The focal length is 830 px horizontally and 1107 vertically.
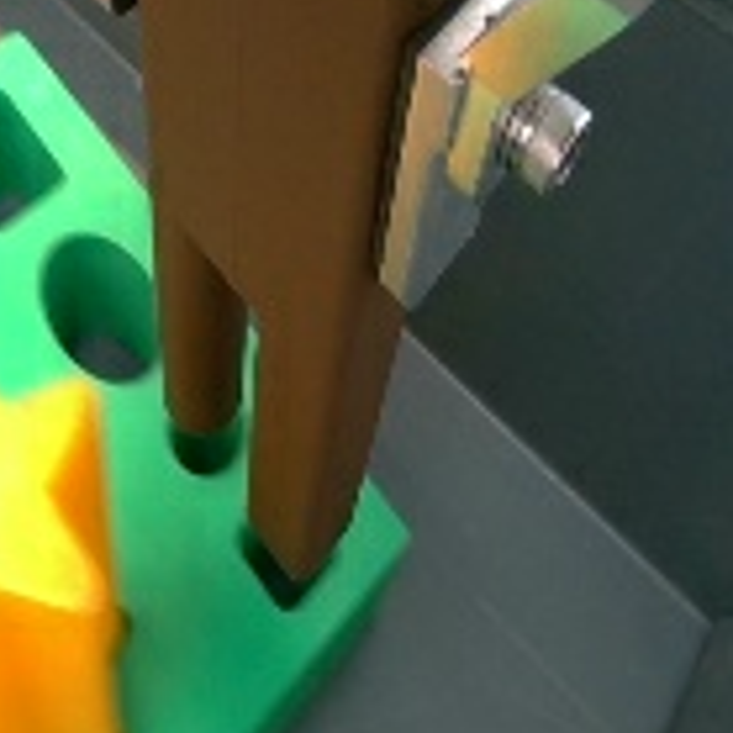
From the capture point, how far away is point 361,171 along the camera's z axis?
124mm

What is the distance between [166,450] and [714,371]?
18.8 cm

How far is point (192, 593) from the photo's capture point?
0.25m

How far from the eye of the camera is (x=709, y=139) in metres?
0.28

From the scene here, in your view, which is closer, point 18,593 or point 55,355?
point 18,593

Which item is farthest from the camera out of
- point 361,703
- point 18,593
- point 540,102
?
point 361,703

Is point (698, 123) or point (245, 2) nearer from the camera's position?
point (245, 2)

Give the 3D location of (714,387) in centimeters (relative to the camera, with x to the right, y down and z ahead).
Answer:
(11.8, 0.4, 30.6)

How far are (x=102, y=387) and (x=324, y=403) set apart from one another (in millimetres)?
135

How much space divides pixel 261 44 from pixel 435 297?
0.23 meters

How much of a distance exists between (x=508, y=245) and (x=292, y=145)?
0.678 feet

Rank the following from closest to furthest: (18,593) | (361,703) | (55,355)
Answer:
(18,593)
(55,355)
(361,703)

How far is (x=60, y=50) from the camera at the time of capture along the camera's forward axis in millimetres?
398

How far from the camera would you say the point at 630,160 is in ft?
0.96

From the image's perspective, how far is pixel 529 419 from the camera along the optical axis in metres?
0.35

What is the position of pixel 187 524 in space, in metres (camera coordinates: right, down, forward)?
(-0.057, 0.037, 0.259)

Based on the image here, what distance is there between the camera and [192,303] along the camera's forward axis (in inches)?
7.65

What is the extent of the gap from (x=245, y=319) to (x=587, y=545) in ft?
0.61

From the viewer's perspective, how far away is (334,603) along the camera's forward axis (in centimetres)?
25.9

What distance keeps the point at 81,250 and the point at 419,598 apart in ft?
0.53

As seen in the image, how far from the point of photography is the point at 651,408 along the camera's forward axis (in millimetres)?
322

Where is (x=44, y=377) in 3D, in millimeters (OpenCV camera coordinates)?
(-109, 3, 269)

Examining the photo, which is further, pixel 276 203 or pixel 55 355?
pixel 55 355
